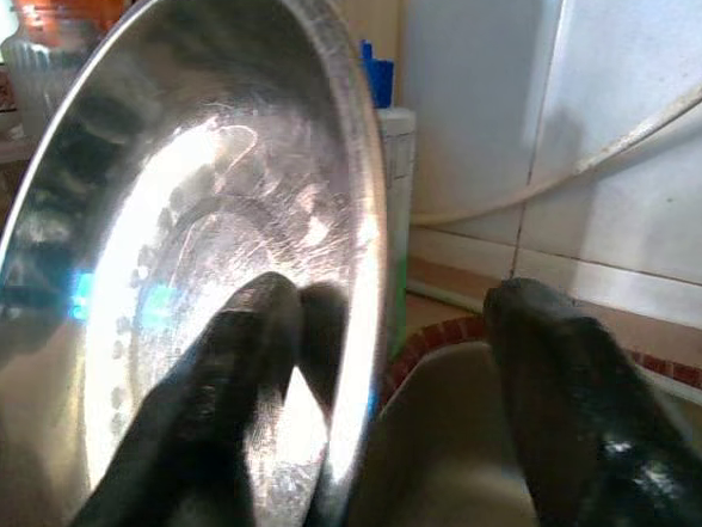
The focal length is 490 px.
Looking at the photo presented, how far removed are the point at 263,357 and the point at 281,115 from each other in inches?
3.22

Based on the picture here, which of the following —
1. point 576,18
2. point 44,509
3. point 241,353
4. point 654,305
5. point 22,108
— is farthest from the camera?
point 654,305

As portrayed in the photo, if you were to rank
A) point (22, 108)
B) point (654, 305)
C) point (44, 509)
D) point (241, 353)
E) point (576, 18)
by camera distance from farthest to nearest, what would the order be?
point (654, 305)
point (576, 18)
point (22, 108)
point (44, 509)
point (241, 353)

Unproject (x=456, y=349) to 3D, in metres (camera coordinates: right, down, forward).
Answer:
(0.084, 0.068, 0.379)

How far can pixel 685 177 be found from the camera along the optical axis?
360 millimetres

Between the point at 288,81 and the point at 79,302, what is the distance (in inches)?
4.77

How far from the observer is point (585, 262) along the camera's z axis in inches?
16.43

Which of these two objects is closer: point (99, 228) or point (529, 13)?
point (99, 228)

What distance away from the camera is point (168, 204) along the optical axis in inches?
6.61

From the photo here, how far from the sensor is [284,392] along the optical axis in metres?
0.082

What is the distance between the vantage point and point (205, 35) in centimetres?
12.7

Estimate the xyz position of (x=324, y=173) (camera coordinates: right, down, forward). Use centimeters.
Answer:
(-0.7, -2.2, 11.9)

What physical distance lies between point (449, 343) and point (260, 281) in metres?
0.310

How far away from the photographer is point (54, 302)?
0.176 meters

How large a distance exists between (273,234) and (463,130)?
1.108 feet

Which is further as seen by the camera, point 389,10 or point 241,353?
point 389,10

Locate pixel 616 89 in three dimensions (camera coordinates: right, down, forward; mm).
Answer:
(202, -132, 361)

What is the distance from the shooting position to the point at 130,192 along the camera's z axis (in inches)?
6.80

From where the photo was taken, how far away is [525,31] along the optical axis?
14.83 inches

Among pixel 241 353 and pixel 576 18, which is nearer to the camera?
pixel 241 353

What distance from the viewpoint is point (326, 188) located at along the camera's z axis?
118mm

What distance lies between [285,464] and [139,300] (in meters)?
0.103

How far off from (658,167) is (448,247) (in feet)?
0.610
